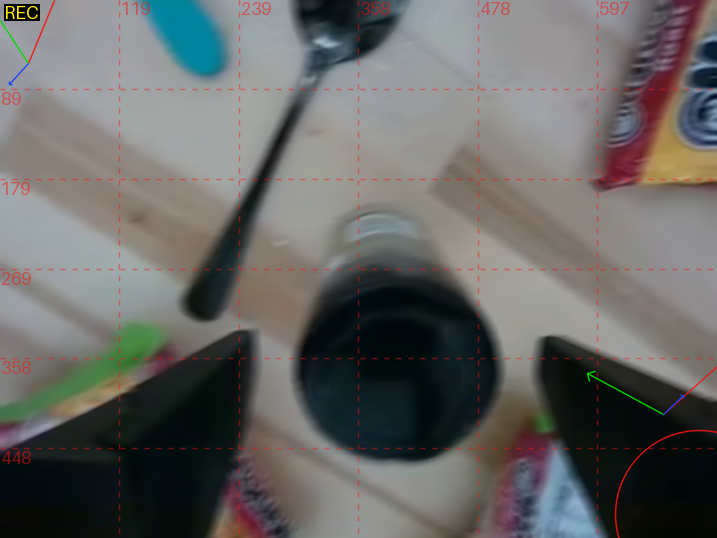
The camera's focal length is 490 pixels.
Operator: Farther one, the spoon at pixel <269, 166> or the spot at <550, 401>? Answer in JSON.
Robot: {"answer": "spoon at pixel <269, 166>"}
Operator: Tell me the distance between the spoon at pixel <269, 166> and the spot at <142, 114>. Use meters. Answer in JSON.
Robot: {"answer_m": 0.053}
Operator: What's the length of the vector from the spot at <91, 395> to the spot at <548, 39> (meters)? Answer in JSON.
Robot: {"answer_m": 0.217}
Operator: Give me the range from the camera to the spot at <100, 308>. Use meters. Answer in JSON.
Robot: {"answer_m": 0.209}
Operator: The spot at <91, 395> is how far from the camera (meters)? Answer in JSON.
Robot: {"answer_m": 0.180}
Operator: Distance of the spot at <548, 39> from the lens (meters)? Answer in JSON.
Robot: {"answer_m": 0.183}
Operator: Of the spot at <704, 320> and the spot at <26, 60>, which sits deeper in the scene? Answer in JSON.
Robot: {"answer": "spot at <704, 320>"}
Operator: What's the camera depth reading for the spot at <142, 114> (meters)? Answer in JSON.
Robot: {"answer_m": 0.189}
